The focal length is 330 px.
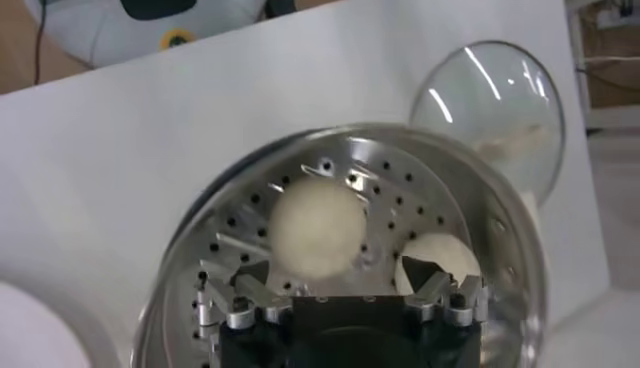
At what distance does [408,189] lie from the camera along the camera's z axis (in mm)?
293

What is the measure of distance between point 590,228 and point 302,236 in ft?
1.883

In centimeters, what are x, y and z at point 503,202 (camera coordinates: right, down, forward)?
(13.3, 1.1, 24.4)

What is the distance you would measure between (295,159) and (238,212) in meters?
0.059

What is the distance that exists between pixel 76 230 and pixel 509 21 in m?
0.643

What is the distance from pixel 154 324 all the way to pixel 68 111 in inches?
10.30

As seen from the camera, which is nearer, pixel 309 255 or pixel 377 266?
pixel 309 255

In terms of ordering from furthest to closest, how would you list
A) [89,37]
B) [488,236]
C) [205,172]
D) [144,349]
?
1. [89,37]
2. [205,172]
3. [488,236]
4. [144,349]

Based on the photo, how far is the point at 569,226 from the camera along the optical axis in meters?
0.552

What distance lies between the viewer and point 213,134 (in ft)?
1.279

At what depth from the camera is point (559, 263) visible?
0.555m

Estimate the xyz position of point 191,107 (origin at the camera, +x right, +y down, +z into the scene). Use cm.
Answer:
(-15.3, -9.3, 38.2)

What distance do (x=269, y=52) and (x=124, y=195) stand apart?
0.775ft

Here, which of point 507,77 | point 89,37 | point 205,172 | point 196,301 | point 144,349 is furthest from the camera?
point 89,37

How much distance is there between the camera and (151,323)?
0.211 meters

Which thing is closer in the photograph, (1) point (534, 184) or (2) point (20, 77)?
(1) point (534, 184)

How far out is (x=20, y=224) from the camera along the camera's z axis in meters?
0.338

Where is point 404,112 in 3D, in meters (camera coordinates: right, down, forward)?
(0.112, -0.104, 0.458)

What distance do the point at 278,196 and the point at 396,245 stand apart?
11.6 centimetres

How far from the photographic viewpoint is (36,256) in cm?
34.4

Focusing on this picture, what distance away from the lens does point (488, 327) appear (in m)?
0.294

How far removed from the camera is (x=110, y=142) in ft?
1.175

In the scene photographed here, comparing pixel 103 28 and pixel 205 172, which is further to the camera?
pixel 103 28
